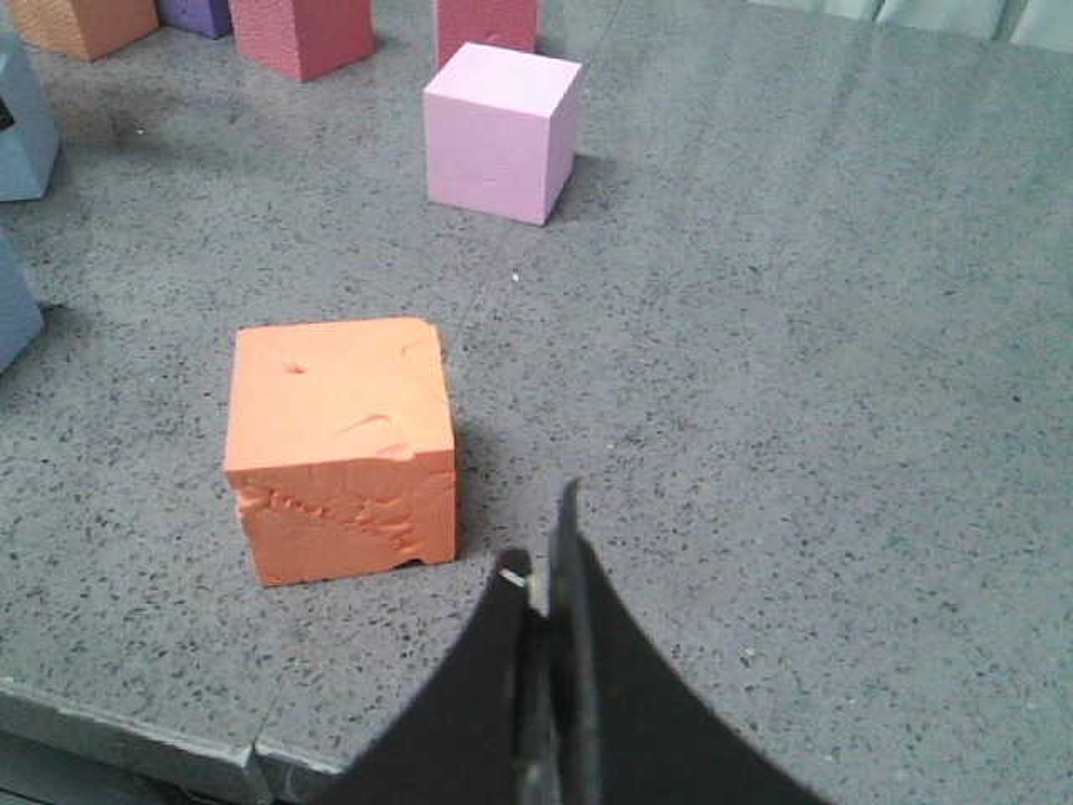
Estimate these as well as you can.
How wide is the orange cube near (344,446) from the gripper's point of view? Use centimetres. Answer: 6.3 centimetres
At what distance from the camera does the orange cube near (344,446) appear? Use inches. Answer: It's roughly 9.2 inches from the lens.
